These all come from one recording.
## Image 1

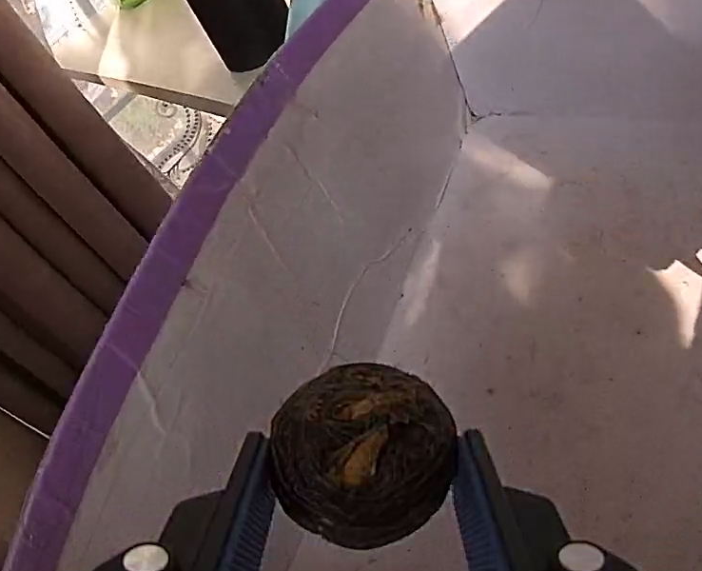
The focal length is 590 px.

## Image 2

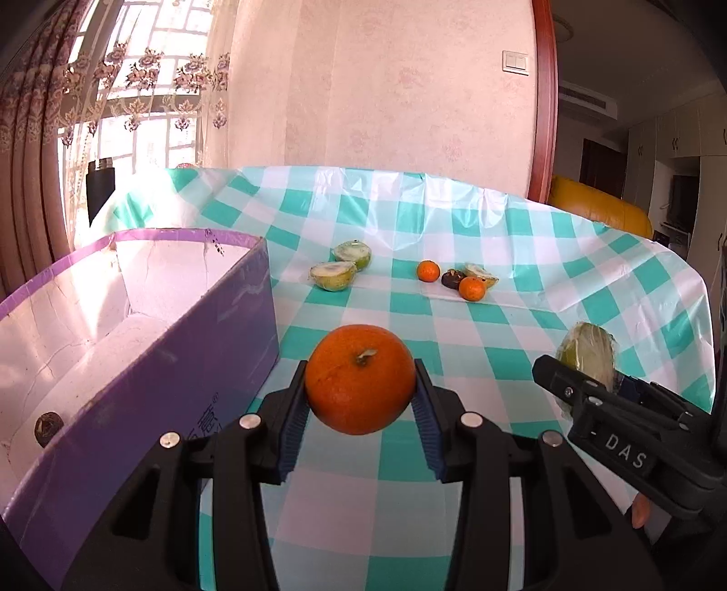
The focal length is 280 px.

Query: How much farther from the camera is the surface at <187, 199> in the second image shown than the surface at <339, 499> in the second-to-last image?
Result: 25 cm
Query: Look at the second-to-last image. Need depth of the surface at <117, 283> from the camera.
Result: 73 cm
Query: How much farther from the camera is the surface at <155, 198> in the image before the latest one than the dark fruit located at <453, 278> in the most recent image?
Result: 32 cm
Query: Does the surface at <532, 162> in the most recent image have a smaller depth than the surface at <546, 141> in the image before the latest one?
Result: no
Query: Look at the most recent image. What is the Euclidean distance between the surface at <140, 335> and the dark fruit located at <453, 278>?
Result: 46 cm
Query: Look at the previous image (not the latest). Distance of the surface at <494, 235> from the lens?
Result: 26 cm
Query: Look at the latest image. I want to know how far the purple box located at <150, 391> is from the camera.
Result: 9 cm
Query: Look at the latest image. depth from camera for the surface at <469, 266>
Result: 45 cm
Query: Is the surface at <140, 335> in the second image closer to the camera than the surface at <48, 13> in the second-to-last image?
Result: yes
